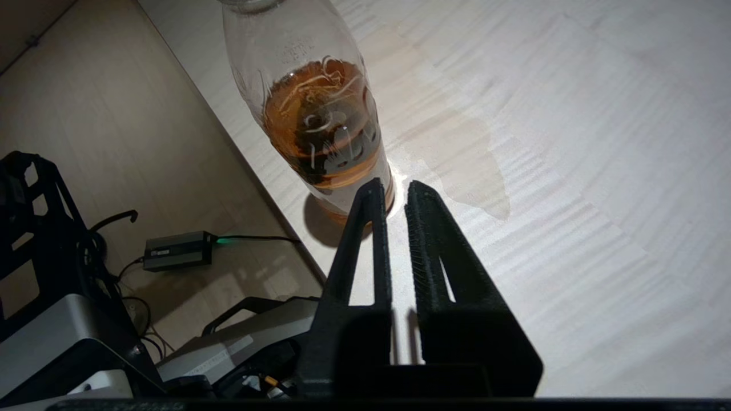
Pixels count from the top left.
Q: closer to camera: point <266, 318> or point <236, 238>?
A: Point <266, 318>.
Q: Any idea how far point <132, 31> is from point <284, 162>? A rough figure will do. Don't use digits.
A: Two hundred centimetres.
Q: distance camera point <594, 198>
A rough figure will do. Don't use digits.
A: Twenty-nine centimetres.
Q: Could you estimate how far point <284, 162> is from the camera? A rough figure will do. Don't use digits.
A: Thirty-five centimetres.
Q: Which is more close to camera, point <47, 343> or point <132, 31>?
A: Point <47, 343>.
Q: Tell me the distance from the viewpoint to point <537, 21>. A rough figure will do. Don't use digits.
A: Thirty-six centimetres.
